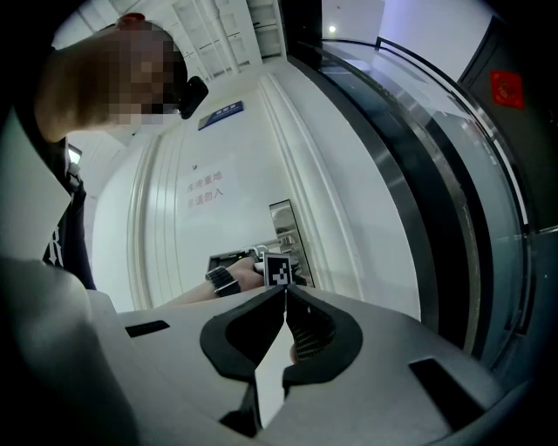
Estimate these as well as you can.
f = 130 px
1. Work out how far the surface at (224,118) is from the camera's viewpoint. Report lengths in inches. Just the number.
23.2
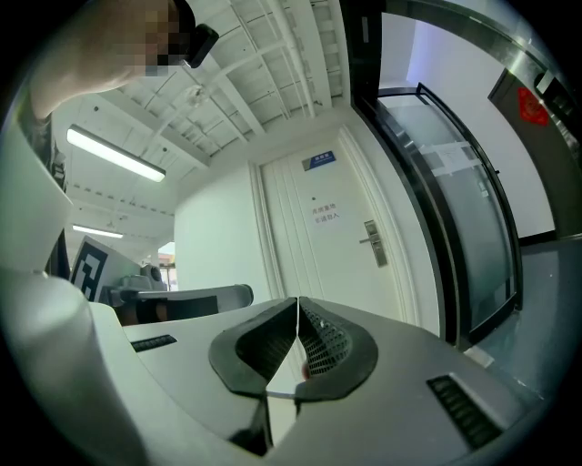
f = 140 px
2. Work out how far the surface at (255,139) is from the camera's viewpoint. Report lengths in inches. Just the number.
54.6
